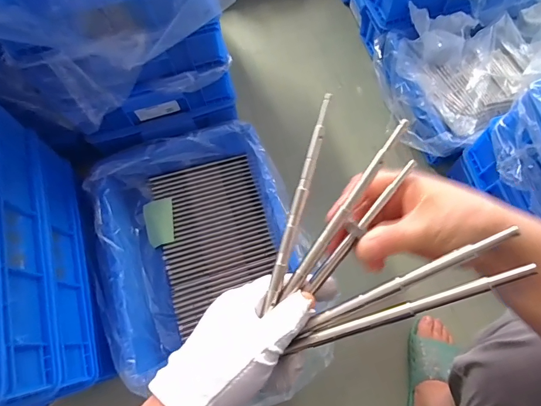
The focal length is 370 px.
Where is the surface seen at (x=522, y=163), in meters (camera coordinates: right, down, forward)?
(0.388, -0.061, 0.536)

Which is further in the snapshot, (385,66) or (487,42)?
(385,66)

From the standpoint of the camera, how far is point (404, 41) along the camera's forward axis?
29.99 inches

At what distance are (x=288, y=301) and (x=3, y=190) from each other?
0.448 metres

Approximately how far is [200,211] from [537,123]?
601mm

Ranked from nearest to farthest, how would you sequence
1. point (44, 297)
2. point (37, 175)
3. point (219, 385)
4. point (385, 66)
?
point (219, 385) → point (44, 297) → point (37, 175) → point (385, 66)

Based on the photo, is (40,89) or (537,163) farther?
(40,89)

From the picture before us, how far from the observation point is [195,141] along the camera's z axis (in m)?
0.711

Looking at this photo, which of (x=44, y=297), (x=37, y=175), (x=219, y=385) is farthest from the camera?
(x=37, y=175)

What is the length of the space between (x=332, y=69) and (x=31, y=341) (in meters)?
0.803

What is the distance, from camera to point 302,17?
0.958 metres

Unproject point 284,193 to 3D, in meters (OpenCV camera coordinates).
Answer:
(0.030, -0.018, 0.737)

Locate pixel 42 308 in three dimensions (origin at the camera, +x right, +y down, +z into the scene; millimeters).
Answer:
(-306, 142, 520)

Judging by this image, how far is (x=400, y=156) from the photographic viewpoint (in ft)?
2.618

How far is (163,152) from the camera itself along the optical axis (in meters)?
0.701

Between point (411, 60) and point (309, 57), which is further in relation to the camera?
point (309, 57)

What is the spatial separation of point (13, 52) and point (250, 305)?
510 millimetres

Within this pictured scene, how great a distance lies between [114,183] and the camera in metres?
0.711

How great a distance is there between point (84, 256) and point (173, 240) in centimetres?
15.2

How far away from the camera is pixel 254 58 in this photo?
3.004 ft

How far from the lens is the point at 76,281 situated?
627 mm

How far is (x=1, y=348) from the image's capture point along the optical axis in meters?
0.419

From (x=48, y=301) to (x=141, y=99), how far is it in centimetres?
35.0
